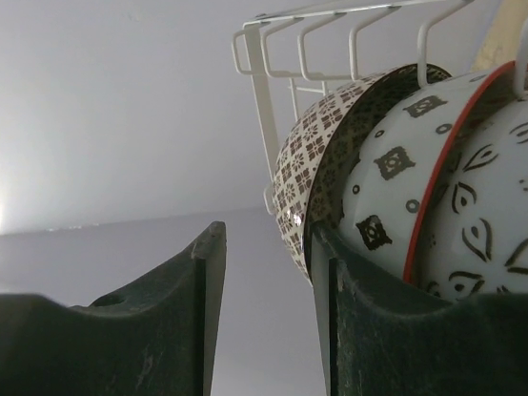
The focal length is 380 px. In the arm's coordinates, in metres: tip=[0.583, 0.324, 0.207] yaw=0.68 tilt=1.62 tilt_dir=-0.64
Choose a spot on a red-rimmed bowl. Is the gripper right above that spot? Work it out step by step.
Red-rimmed bowl: at (502, 214)
Going straight down, the gripper lands at: (286, 228)
Gap right in the image ~ -0.050 m (measured in the arm's xy plane; from this camera angle, the point appears right of the landing spot)
Gap up in the image ~ 0.017 m
Image right, in the arm's axes = (cos(yaw), sin(yaw)) = (cos(0.68), sin(0.68)) = (0.778, 0.629)
Image up, in the arm's axes = (-sin(yaw), cos(yaw)) = (-0.629, 0.778)
Move = gap right * image right + gap up * image up = -0.050 * (0.778, 0.629) + 0.017 * (-0.629, 0.778) = (-0.050, -0.018) m
Target = tip + move = (0.583, 0.324) + (-0.050, -0.018) = (0.533, 0.306) m
Length of the move = sqrt((-0.050)**2 + (-0.018)**2) = 0.053 m
Lined up (within 0.02 m)? 0.053 >= 0.02, so no
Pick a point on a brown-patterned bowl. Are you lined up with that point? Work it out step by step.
Brown-patterned bowl: at (314, 156)
Going straight down, the gripper lands at: (286, 228)
Gap right in the image ~ -0.020 m (measured in the arm's xy plane; from this camera angle, the point appears right of the landing spot)
Gap up in the image ~ -0.020 m (measured in the arm's xy plane; from this camera angle, the point appears above the landing spot)
Image right, in the arm's axes = (cos(yaw), sin(yaw)) = (cos(0.68), sin(0.68)) = (0.778, 0.629)
Image up, in the arm's axes = (-sin(yaw), cos(yaw)) = (-0.629, 0.778)
Move = gap right * image right + gap up * image up = -0.020 * (0.778, 0.629) + (-0.020) * (-0.629, 0.778) = (-0.003, -0.028) m
Target = tip + move = (0.583, 0.324) + (-0.003, -0.028) = (0.580, 0.296) m
Length of the move = sqrt((-0.003)**2 + (-0.028)**2) = 0.028 m
Lined up (within 0.02 m)? 0.028 >= 0.02, so no
